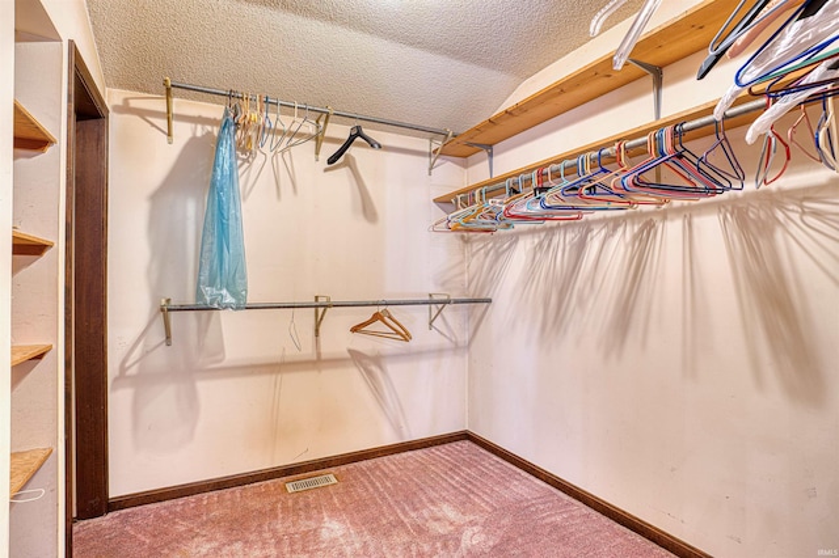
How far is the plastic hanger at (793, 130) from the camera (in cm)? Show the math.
Endpoints: (803, 104), (819, 163)
True size ~ 19.7 cm
Size in the image = sqrt((819 - 803)**2 + (163 - 104)**2) = 61 px
Focal length ~ 420 px
Depth = focal length * true size / size in the image = 420 * 19.7 / 61 = 135.6 cm
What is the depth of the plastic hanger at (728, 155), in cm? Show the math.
Endpoints: (714, 124), (742, 189)
True size ~ 26.4 cm
Size in the image = sqrt((742 - 714)**2 + (189 - 124)**2) = 71 px
Depth = focal length * true size / size in the image = 420 * 26.4 / 71 = 156.2 cm
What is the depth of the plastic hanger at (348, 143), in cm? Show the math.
Endpoints: (326, 163), (381, 144)
True size ~ 33.4 cm
Size in the image = sqrt((381 - 326)**2 + (163 - 144)**2) = 58 px
Depth = focal length * true size / size in the image = 420 * 33.4 / 58 = 241.9 cm
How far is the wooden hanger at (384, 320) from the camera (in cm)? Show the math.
Endpoints: (350, 328), (411, 338)
True size ~ 40.6 cm
Size in the image = sqrt((411 - 350)**2 + (338 - 328)**2) = 62 px
Depth = focal length * true size / size in the image = 420 * 40.6 / 62 = 275.0 cm
